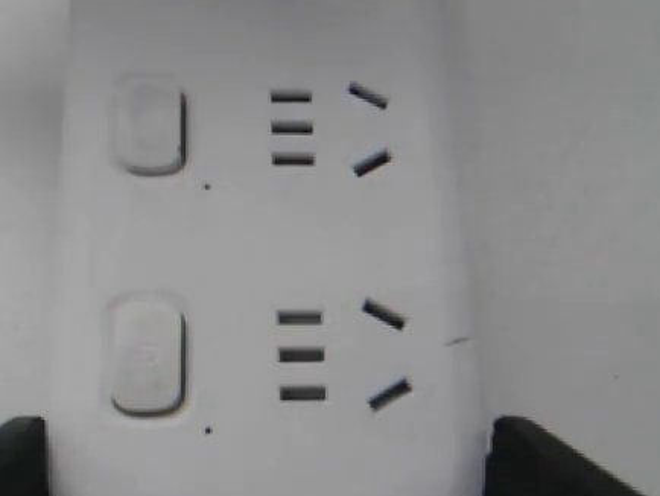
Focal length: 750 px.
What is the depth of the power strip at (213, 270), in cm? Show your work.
Physical span: about 7.0 cm
Edges: (61, 270), (463, 270)
Span in pixels = 463 - 61 = 402 px
Distance from the camera = focal length * physical span / span in pixels = 750 * 7.0 / 402 = 13.1 cm
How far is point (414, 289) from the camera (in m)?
0.13
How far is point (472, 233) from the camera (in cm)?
16.8
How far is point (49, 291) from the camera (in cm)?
15.5
